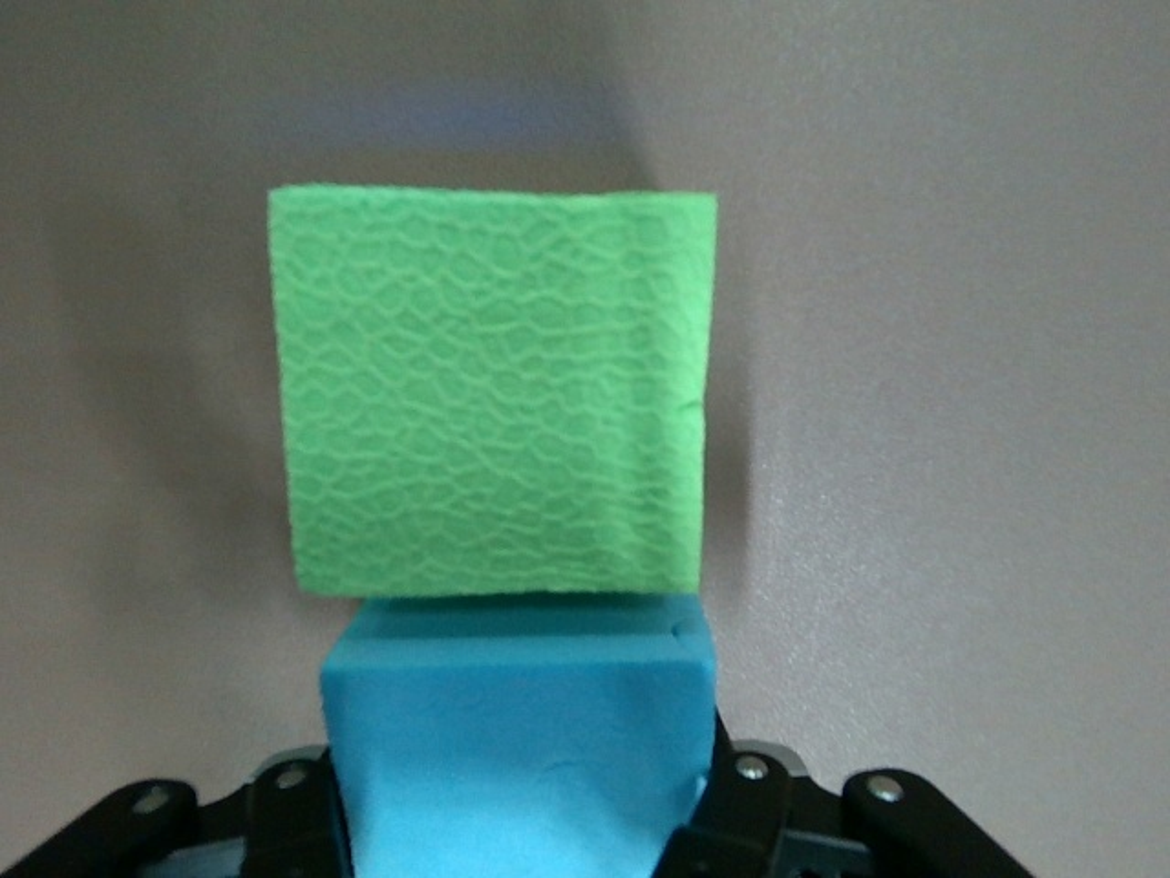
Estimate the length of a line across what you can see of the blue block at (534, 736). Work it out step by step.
Physical span ~ 5.6 cm
Edge pixels: (329, 736), (712, 736)
Span in the image = 712 - 329 = 383 px
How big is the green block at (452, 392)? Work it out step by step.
Physical span ~ 5.8 cm
Edge pixels: (282, 389), (700, 398)
Span in the image = sqrt((700 - 282)**2 + (398 - 389)**2) = 418 px
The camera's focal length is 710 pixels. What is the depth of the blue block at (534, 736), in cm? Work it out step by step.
Depth = focal length * physical span / span in the image = 710 * 5.6 / 383 = 10.4 cm
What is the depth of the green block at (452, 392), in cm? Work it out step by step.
Depth = focal length * physical span / span in the image = 710 * 5.8 / 418 = 9.9 cm
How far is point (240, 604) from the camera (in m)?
0.17
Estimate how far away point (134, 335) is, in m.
0.16
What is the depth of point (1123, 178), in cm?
14.3
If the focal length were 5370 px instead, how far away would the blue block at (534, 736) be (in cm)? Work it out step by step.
Depth = focal length * physical span / span in the image = 5370 * 5.6 / 383 = 78.5 cm
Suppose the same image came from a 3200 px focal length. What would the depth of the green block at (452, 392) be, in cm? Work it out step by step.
Depth = focal length * physical span / span in the image = 3200 * 5.8 / 418 = 44.4 cm
